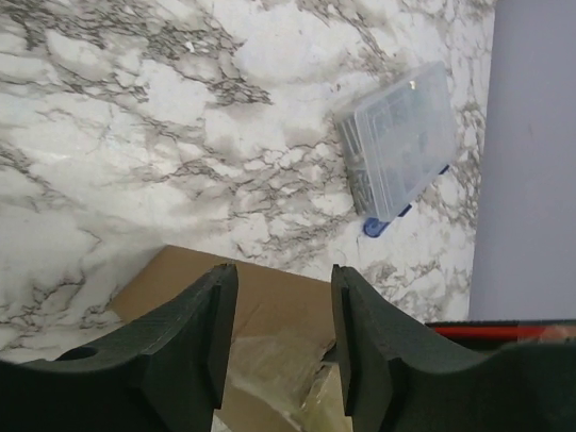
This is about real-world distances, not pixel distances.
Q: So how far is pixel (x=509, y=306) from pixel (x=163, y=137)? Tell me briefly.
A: Estimated: 71.7 centimeters.
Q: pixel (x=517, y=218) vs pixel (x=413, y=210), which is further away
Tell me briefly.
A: Pixel (x=517, y=218).
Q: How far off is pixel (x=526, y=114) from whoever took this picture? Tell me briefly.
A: That's 75.7 centimeters.
